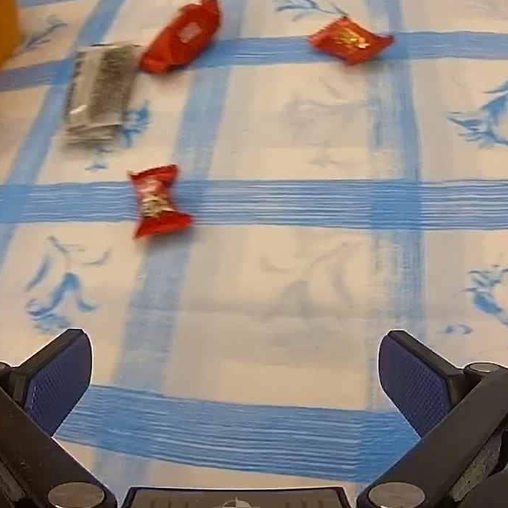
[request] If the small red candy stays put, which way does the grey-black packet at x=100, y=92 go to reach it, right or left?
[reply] Right
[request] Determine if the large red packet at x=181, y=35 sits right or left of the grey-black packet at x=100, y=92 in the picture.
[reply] Right
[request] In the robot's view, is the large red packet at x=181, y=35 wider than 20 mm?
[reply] Yes
